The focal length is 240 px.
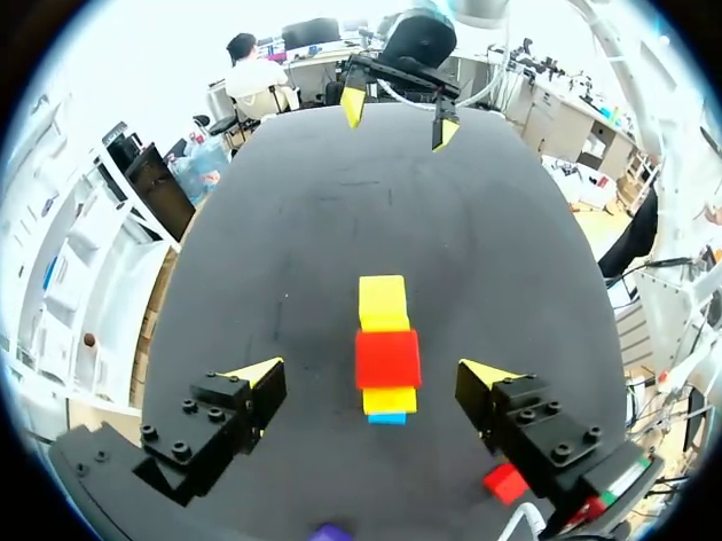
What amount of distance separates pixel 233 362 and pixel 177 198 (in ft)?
5.742

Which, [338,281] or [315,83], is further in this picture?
[315,83]

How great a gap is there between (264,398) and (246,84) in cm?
201.4

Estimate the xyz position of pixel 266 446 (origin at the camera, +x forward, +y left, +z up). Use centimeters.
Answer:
(18.2, 9.7, -17.6)

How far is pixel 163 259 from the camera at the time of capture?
120.2 centimetres

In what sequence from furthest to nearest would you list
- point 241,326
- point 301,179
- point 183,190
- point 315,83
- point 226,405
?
point 315,83 → point 183,190 → point 301,179 → point 241,326 → point 226,405

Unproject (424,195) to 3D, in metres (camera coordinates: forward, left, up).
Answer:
(0.334, -0.092, 0.110)

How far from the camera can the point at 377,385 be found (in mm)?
125

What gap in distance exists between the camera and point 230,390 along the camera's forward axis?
6.4cm

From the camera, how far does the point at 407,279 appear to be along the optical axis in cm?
26.7

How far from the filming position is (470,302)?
245 mm

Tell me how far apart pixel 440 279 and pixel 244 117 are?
84.97 inches

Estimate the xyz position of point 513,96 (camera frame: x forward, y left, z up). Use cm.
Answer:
(154.2, -147.3, 172.1)

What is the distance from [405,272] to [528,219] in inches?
8.80

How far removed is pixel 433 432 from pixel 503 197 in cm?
34.4

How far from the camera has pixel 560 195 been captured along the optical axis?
1.066 ft

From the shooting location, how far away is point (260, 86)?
1.286 m

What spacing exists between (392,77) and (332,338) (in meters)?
0.300

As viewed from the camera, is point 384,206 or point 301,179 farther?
point 301,179

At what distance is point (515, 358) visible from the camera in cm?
20.6

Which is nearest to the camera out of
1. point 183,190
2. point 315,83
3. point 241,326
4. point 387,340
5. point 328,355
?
point 387,340

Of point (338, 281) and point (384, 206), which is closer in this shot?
point (338, 281)

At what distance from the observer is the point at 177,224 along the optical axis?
136.3 cm
